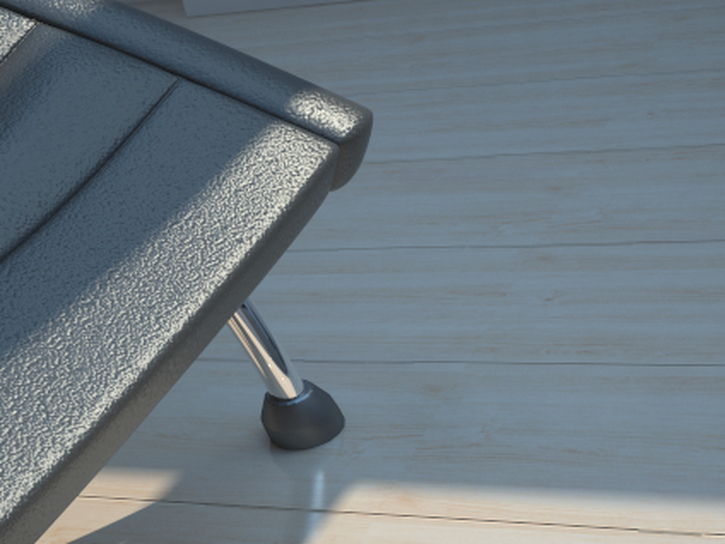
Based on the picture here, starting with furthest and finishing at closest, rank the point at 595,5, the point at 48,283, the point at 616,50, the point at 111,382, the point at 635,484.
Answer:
1. the point at 595,5
2. the point at 616,50
3. the point at 635,484
4. the point at 48,283
5. the point at 111,382

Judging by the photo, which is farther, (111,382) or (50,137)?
(50,137)

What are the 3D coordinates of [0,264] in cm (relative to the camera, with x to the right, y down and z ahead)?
(-22, 0, 94)

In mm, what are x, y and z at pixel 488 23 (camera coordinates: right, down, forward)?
(196, -385, 2423)

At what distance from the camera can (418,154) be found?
6.54 ft

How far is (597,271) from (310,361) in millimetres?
316

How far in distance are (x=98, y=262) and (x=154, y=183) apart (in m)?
0.10

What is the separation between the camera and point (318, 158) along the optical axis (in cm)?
108

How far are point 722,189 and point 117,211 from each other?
91 cm

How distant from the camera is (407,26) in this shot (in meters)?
2.50

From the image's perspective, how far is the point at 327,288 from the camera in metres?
1.69

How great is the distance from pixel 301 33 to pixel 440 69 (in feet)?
1.29

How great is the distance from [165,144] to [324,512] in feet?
1.27

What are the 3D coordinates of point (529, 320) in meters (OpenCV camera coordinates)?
(0.17, 0.05, 1.53)

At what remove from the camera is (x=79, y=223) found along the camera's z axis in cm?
98

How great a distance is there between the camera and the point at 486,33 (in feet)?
7.81

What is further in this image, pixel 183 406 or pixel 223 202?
pixel 183 406

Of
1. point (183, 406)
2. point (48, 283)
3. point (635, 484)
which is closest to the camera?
point (48, 283)

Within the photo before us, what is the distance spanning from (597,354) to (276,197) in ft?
1.68

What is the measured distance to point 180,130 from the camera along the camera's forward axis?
1.08 m

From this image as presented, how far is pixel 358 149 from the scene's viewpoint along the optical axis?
1.12m

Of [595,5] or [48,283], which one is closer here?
[48,283]

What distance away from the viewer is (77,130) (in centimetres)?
106
